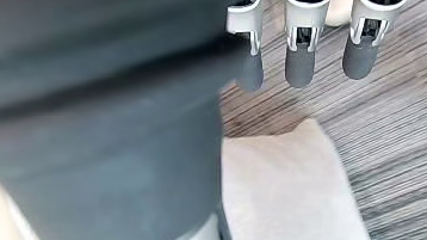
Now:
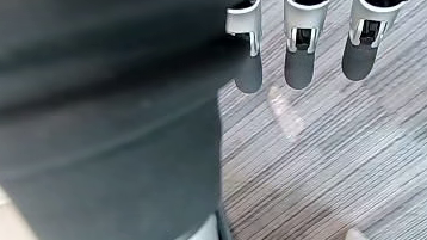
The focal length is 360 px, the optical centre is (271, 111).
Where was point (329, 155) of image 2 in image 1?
hidden
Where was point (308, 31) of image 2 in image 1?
on the gripper
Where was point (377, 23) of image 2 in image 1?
on the gripper
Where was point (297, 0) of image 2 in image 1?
on the gripper
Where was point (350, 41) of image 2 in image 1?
on the gripper
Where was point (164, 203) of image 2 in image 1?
on the gripper
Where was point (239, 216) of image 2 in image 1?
hidden
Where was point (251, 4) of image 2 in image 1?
on the gripper
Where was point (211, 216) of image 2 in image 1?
on the gripper
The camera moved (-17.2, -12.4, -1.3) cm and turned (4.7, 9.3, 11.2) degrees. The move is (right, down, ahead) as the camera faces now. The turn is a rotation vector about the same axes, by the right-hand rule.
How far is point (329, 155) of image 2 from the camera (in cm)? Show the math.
Same point in image 1: hidden, so can't triangulate
Estimated depth ≈ 61.6 cm
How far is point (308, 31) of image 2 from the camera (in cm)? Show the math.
Same point in image 1: it moves with the camera, so can't triangulate
Estimated depth ≈ 16.1 cm
